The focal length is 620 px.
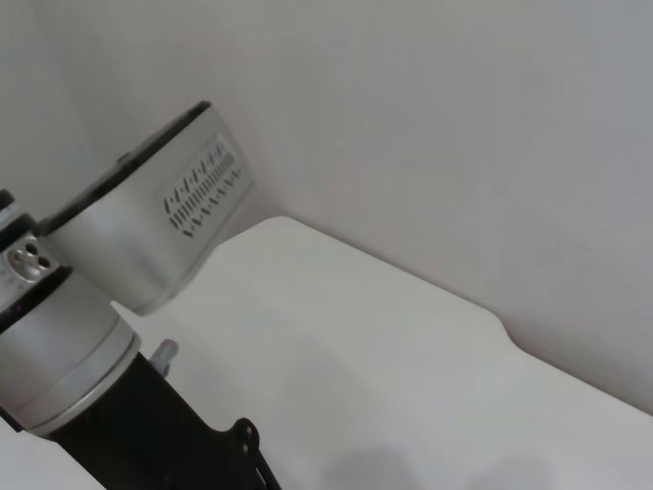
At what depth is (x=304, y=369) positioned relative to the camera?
53.5 centimetres

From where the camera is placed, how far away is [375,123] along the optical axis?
533 mm

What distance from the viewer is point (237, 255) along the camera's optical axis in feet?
2.44

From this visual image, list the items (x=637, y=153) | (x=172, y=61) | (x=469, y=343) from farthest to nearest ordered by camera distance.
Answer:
(x=172, y=61)
(x=469, y=343)
(x=637, y=153)

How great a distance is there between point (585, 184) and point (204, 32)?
43.4cm

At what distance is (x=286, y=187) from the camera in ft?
2.37

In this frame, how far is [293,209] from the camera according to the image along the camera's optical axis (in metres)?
0.74

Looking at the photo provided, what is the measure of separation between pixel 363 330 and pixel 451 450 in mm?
160

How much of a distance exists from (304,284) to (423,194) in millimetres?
181

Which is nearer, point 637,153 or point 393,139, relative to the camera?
point 637,153

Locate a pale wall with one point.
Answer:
(459, 134)

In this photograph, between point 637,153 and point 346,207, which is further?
point 346,207

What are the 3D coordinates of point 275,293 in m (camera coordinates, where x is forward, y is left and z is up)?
(0.651, 0.061, -0.050)

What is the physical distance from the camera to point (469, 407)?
0.46 m

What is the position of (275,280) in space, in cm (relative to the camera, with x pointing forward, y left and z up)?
(67.5, 6.3, -3.7)

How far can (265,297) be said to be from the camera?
650 mm

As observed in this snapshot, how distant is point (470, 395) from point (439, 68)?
24.2cm

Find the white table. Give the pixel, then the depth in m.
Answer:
(408, 388), 0.486 m

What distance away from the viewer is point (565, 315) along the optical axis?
480mm
